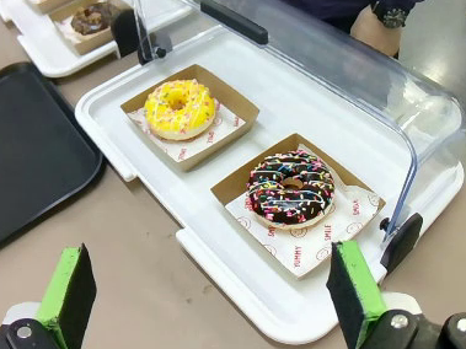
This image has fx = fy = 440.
From the lens, the shallow brown cardboard holder seen at <220, 91> is about 60.5 cm away.
The estimated width of the donut seen at <292, 184> is 9.1 cm.
The real-world distance between the shallow brown cardboard holder seen at <220, 91> and the donut seen at <292, 184> is approximately 19.7 cm.
From the lens, the tray seen at <1, 154> is about 57.6 cm away.
The camera sees the donut seen at <292, 184> at a depth of 45.9 cm.
